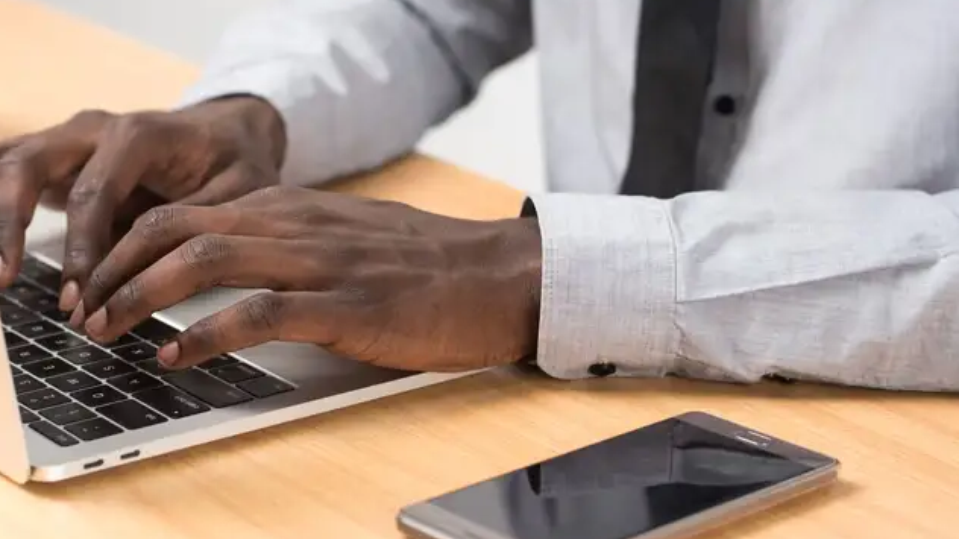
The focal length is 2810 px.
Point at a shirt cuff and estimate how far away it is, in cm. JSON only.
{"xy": [606, 287], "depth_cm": 129.3}
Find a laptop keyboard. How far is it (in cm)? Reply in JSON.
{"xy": [110, 371], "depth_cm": 126.3}
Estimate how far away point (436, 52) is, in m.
1.69
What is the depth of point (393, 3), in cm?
168.7
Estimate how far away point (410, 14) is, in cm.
169.4
